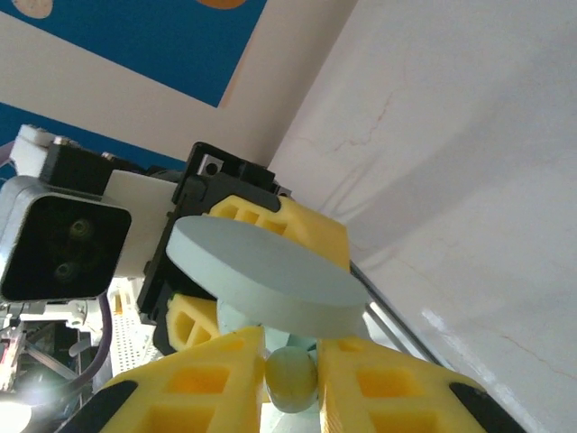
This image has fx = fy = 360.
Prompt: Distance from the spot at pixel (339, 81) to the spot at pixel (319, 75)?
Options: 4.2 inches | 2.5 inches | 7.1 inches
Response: 2.5 inches

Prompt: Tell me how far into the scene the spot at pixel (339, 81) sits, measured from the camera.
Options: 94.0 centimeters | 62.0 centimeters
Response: 62.0 centimeters

